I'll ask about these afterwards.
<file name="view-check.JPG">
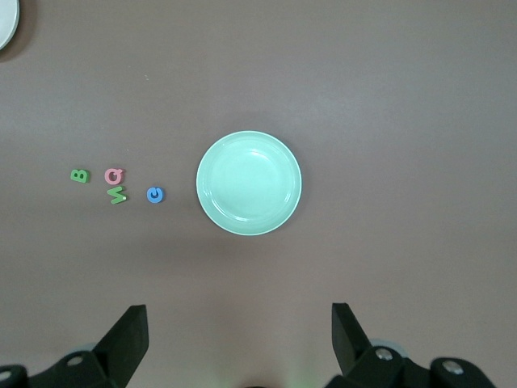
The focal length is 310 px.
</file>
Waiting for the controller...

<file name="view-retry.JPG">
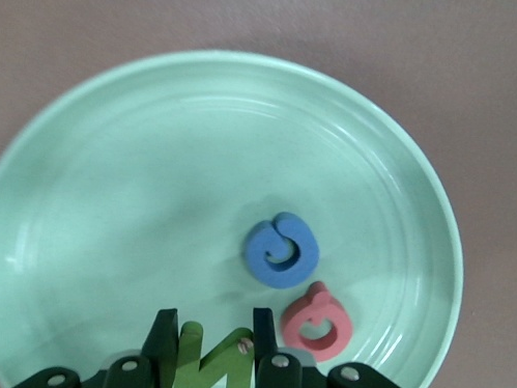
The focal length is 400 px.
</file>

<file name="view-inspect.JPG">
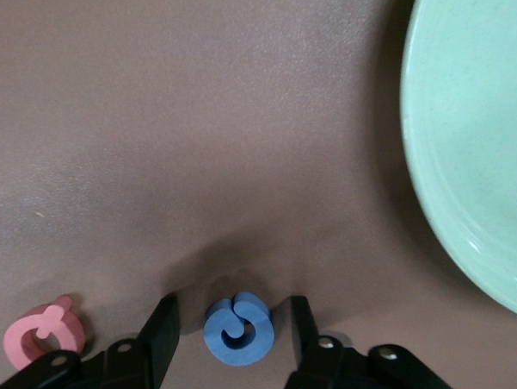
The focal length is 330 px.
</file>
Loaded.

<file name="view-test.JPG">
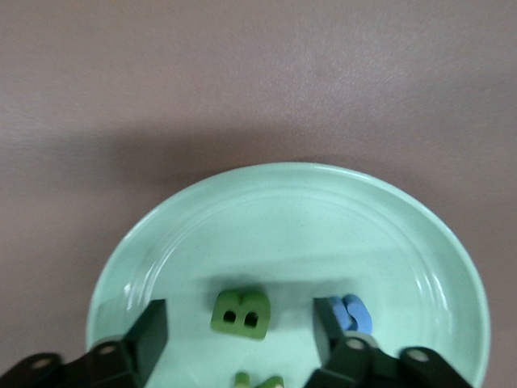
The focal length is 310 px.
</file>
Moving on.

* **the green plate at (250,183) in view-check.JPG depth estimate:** 61cm
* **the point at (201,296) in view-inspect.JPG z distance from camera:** 15cm
